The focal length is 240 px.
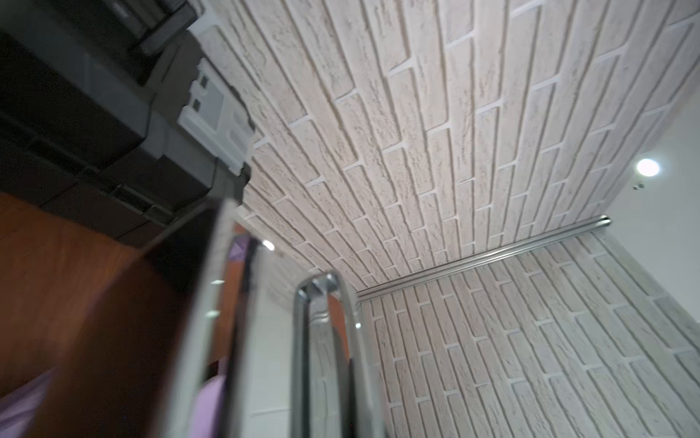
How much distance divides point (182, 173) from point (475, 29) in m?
0.452

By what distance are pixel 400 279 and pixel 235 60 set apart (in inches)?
33.27

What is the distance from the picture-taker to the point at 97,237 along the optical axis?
1.001 feet

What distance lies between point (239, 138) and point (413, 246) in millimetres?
648

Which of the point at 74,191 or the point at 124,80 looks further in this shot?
the point at 74,191

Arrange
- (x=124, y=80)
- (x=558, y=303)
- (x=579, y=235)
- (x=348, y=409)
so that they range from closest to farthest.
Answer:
1. (x=348, y=409)
2. (x=124, y=80)
3. (x=558, y=303)
4. (x=579, y=235)

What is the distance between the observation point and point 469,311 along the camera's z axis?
0.848 meters

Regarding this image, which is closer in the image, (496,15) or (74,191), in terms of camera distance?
(74,191)

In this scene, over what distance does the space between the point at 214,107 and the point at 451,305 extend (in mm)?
886

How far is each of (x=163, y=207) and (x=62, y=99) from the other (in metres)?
0.115

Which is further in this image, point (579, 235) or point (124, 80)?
point (579, 235)

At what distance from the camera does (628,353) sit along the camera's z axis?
2.118 ft

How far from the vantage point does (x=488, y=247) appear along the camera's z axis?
0.893 meters

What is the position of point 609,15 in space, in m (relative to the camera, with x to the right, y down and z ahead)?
(0.415, -0.310, 0.386)

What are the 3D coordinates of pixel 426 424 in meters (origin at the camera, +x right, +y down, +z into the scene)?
(0.248, 0.558, 0.739)

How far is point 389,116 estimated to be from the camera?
0.470 m

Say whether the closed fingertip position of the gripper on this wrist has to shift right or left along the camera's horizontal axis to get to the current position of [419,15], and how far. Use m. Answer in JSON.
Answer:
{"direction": "right", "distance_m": 0.109}

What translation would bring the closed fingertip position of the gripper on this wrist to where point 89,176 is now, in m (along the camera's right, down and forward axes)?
(-0.235, -0.094, 0.130)

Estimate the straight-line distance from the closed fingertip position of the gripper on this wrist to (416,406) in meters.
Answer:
0.858

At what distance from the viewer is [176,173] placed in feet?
0.811

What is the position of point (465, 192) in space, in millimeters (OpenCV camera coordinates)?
(323, -85, 659)

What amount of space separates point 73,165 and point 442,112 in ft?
1.720

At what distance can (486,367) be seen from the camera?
29.52 inches

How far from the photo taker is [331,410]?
0.068 m

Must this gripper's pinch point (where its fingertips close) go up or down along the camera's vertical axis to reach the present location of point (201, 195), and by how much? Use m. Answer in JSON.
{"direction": "up", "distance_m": 0.082}

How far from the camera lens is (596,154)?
2.011 feet

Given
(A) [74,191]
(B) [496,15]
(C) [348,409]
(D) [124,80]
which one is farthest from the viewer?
(B) [496,15]
